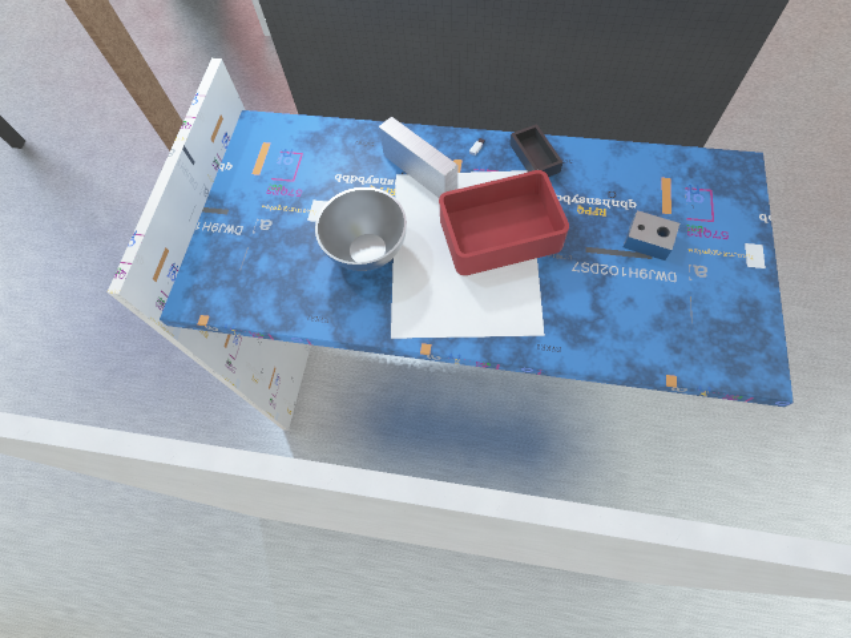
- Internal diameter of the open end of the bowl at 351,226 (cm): 14.9 cm
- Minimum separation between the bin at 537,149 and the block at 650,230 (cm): 16.6 cm
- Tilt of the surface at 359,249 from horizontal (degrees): 0 degrees
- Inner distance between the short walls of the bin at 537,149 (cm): 9.3 cm
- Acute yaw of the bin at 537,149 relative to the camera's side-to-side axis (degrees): 67 degrees
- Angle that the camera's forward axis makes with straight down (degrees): 25 degrees
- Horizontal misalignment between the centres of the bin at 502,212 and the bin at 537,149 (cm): 18.8 cm
